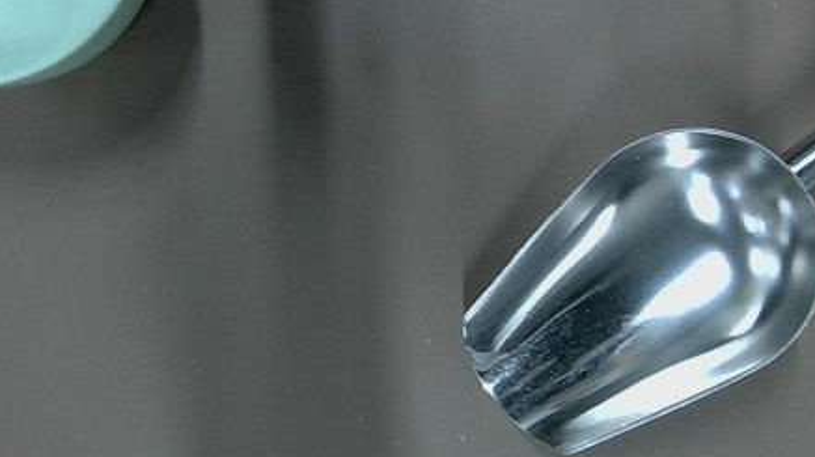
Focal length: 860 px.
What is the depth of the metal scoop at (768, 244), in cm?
31.6
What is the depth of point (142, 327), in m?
0.368
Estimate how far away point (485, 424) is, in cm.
36.2
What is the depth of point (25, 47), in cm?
36.0
